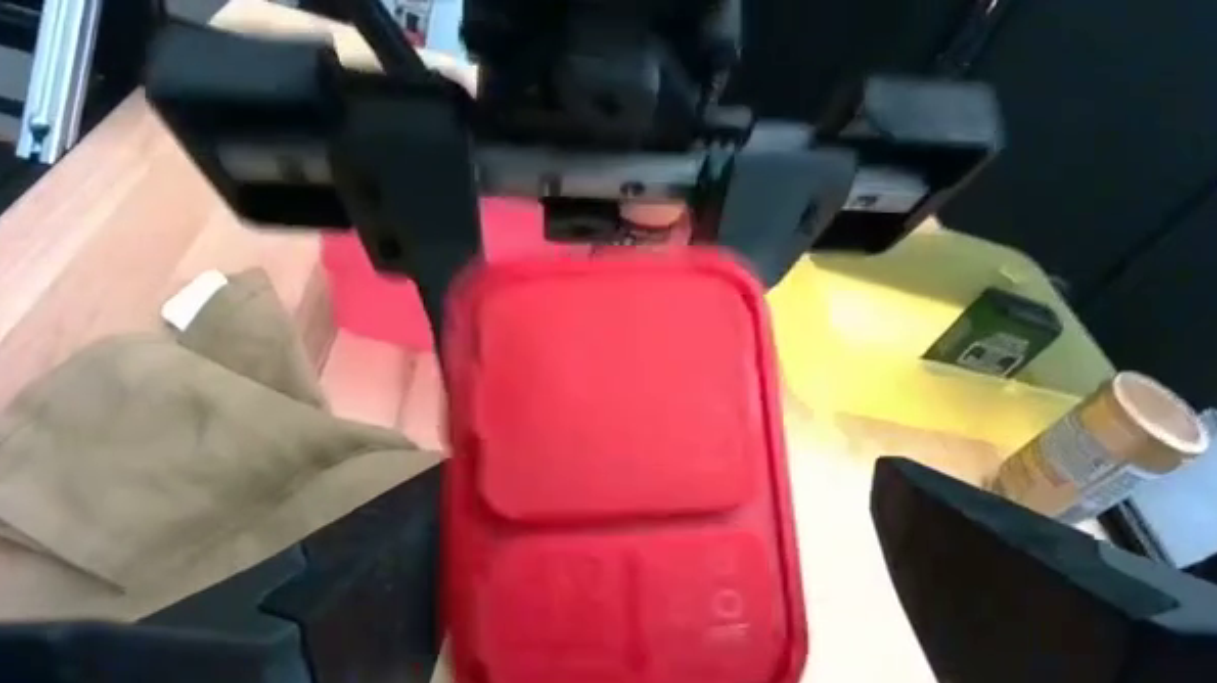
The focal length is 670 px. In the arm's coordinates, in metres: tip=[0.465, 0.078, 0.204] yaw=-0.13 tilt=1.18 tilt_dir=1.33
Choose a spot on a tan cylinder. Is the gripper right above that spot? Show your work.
Tan cylinder: pixel (1132, 432)
Going straight down, the gripper lands at: (673, 485)
Error right in the picture ≈ 0.332 m
Error up in the picture ≈ 0.184 m
Picture right, in the arm's axes = (cos(yaw), sin(yaw)) = (cos(-0.13), sin(-0.13)) = (0.992, -0.130)
Picture up, in the arm's axes = (-sin(yaw), cos(yaw)) = (0.130, 0.992)
Move = error right × picture right + error up × picture up = 0.332 × (0.992, -0.130) + 0.184 × (0.130, 0.992) = (0.353, 0.139) m
Target = tip + move = (0.465, 0.078) + (0.353, 0.139) = (0.818, 0.217) m
Length of the move = √(0.353² + 0.139²) = 0.379 m
Lined up (within 0.02 m)? 0.379 ≥ 0.02, so no
